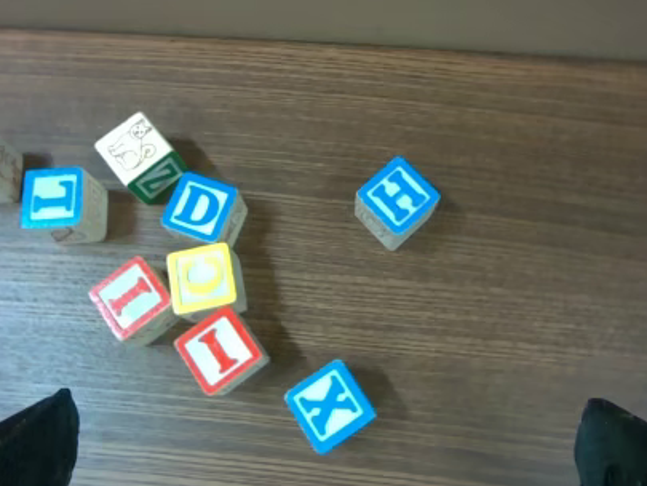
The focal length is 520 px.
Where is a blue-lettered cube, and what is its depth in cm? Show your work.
Pixel: (206, 210)
Opposite edges: (171, 200), (242, 224)
Span in the image = sqrt((242 - 171)^2 + (224 - 200)^2) = 75 px
Physical span ≈ 3.7 cm
Distance = focal length * physical span / span in the image = 520 * 3.7 / 75 = 25.7 cm
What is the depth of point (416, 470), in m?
0.242
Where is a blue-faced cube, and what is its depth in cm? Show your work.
Pixel: (329, 408)
Opposite edges: (310, 377), (349, 437)
Span in the image = sqrt((349 - 310)^2 + (437 - 377)^2) = 72 px
Physical span ≈ 3.0 cm
Distance = focal length * physical span / span in the image = 520 * 3.0 / 72 = 21.7 cm
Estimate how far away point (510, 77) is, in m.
0.301
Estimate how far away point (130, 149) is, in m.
0.260
